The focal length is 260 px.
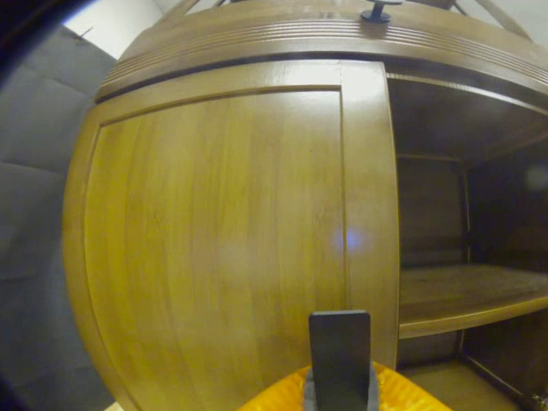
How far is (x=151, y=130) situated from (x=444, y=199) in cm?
55.2

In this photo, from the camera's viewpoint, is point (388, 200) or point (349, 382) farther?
point (388, 200)

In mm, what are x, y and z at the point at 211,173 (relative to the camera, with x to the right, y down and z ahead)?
(-46, -27, 183)

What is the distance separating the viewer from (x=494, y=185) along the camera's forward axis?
1.132ft

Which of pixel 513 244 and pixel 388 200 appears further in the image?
pixel 513 244

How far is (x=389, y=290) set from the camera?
0.149 m

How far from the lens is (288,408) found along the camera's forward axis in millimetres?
81

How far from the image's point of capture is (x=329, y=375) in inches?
3.83

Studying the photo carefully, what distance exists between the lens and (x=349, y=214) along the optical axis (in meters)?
0.163

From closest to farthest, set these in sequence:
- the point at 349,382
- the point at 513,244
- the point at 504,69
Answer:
1. the point at 349,382
2. the point at 504,69
3. the point at 513,244

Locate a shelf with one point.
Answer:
(480, 292)

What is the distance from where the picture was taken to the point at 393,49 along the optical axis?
0.591ft

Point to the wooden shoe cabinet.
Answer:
[334, 30]

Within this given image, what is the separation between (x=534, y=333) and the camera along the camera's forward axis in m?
0.182

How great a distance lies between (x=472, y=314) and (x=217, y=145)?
0.232 metres

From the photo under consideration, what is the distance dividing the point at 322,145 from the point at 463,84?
0.561ft

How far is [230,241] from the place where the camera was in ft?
0.566

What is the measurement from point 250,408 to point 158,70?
31.0 centimetres

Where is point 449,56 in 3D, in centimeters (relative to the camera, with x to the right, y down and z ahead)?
(15.3, -17.7, 17.0)

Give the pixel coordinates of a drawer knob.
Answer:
[380, 1]
